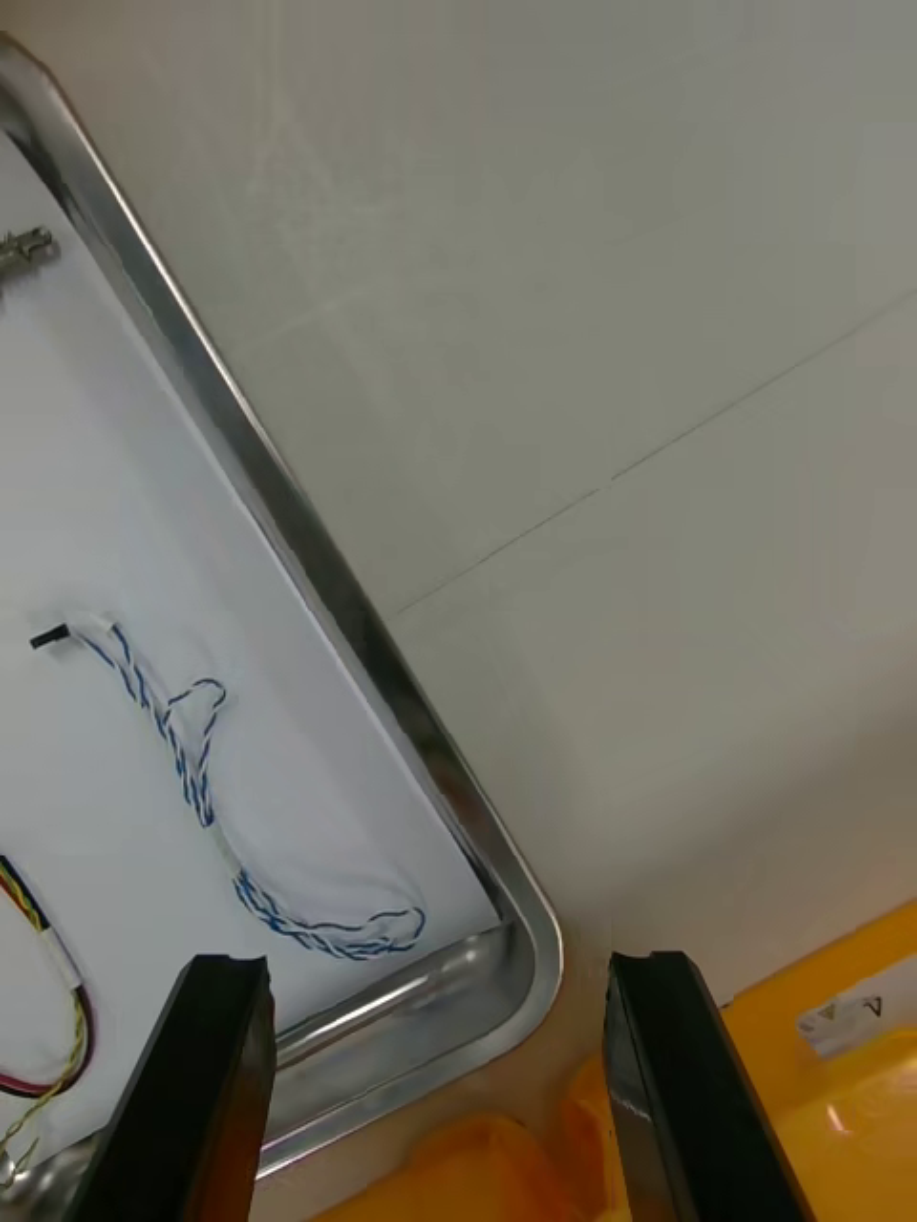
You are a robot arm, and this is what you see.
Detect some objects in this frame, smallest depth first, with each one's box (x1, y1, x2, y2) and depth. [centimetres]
1. yellow plastic container: [556, 903, 917, 1222]; 20.8 cm
2. white paper sheet: [0, 137, 495, 1157]; 24.3 cm
3. metal tray: [0, 34, 562, 1220]; 25.4 cm
4. yellow plastic container: [323, 1115, 575, 1222]; 26.5 cm
5. multicolored wire cable: [31, 621, 426, 960]; 26.7 cm
6. multicolored wire cable: [0, 855, 96, 1190]; 27.5 cm

